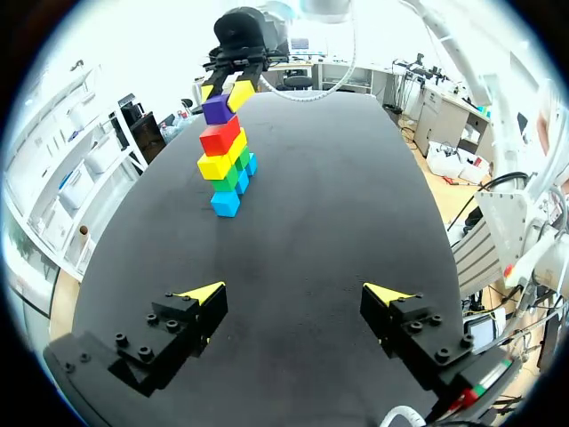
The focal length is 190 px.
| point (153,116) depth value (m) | 1.21 |
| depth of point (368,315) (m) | 0.09 |
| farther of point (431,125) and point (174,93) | point (174,93) |
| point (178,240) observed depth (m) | 0.25 |
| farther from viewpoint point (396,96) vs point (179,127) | point (396,96) |
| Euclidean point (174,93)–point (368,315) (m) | 2.87 |
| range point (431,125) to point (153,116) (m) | 2.75 |
